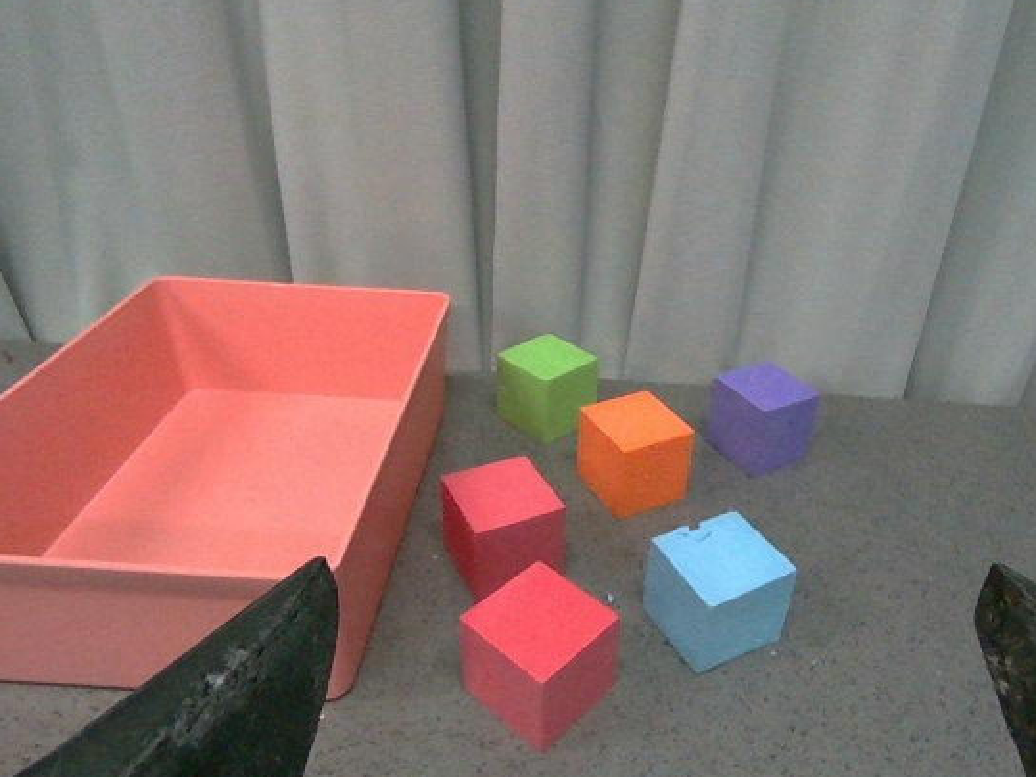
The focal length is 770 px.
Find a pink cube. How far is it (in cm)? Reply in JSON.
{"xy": [540, 643], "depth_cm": 37.7}
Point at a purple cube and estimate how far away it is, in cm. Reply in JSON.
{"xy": [762, 409], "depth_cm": 57.5}
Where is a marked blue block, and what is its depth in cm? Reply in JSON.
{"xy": [720, 582], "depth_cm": 42.0}
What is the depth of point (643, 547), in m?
0.530
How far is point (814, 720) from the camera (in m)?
0.417
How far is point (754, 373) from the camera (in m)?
0.621
